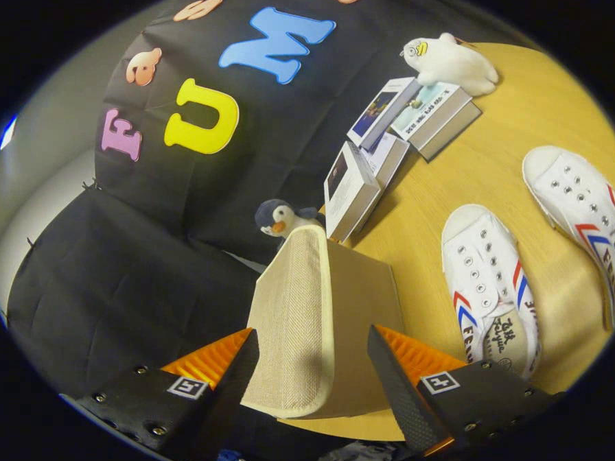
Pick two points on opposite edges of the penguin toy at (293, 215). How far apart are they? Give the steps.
Actual size ≈ 14.7 cm
Opposite edges: (260, 230), (311, 207)
Size in the image = √((311 - 260)² + (230 - 207)²) = 56 px
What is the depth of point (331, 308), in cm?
20.1
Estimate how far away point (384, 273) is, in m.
0.32
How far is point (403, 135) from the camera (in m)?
0.34
